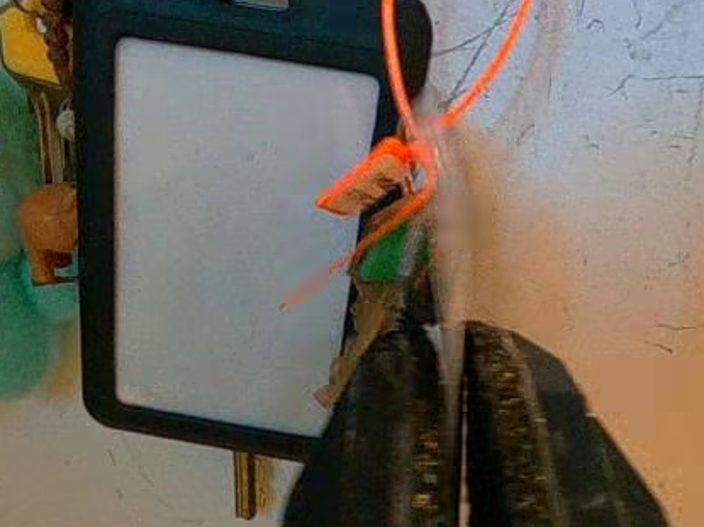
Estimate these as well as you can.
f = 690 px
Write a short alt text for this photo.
A gripper reaches towards a dark-framed badge holder surrounded by keys and small trinkets on a scuffed pale surface.
Could you check which is nearer to the camera, the spot at (696, 155) or the spot at (474, 522)? Tell me briefly.
Pretty sure it's the spot at (474, 522).
Work out how far the spot at (572, 324) is from the keys @ (380, 265). In cm, please. Tell me briefly.
Roughly 3.9 centimeters.
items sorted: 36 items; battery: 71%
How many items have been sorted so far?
So far, 36 items have been sorted.
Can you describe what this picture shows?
A black gripper is next to a badge holder with a dark frame and a blank pale panel, with an orange cord and tag, some keys and a small tan charm around it on a scratched, light-coloured surface.
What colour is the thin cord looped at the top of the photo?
Bright orange
Q: distance between the spot at (645, 329) and the spot at (474, 522) in cm? Tell me briefly.
That's roughly 6.0 centimeters.
Kindly provide the distance between the spot at (389, 251) and the spot at (696, 155). In cm, please. Tell me briefly.
About 5.2 centimeters, straight-line.
